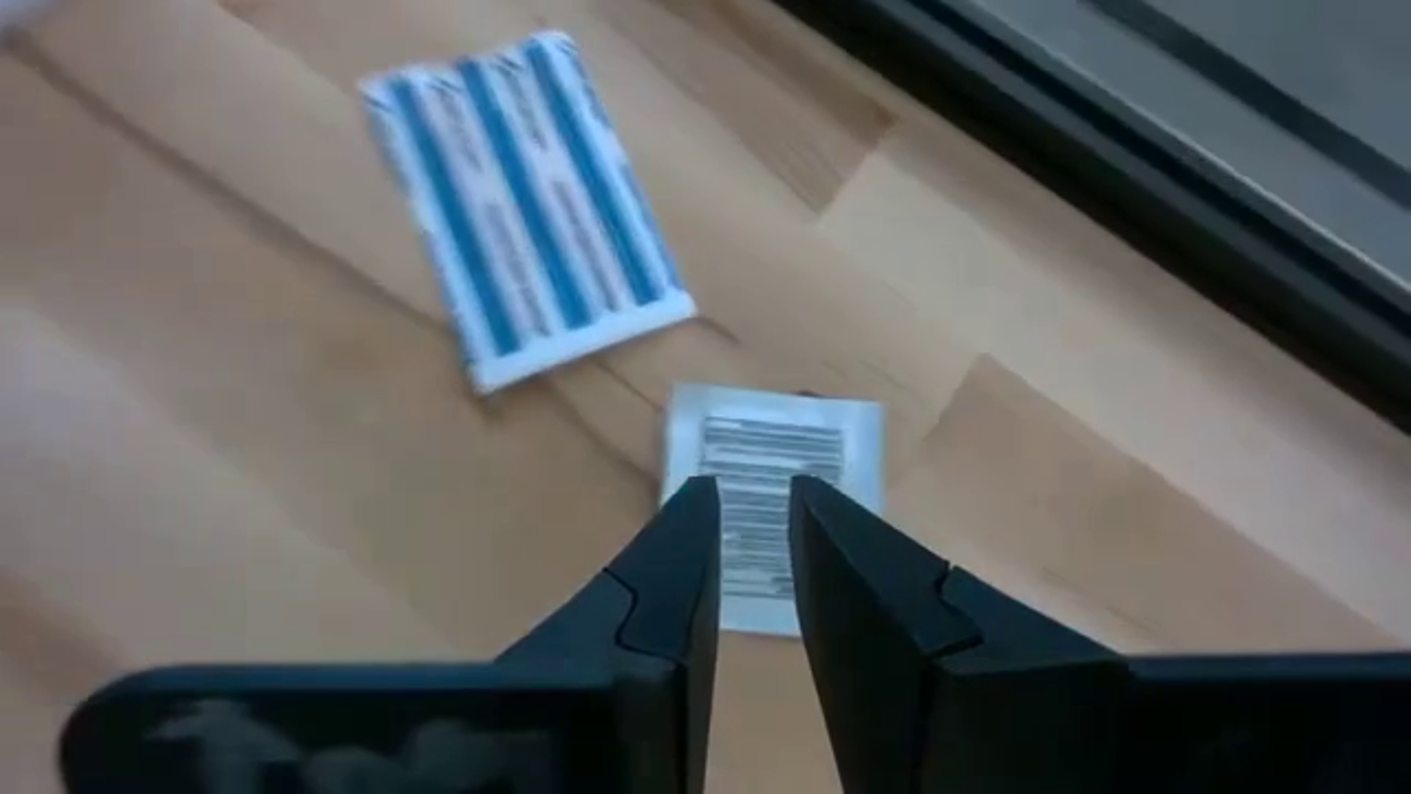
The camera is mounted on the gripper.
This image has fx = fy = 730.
**What distance is there between the striped packet at <492, 129> and the white printed packet at <746, 437>?**
0.104 m

**Does a 0.03 m opening suffice to grasp the striped packet at <492, 129> across its width?**
no

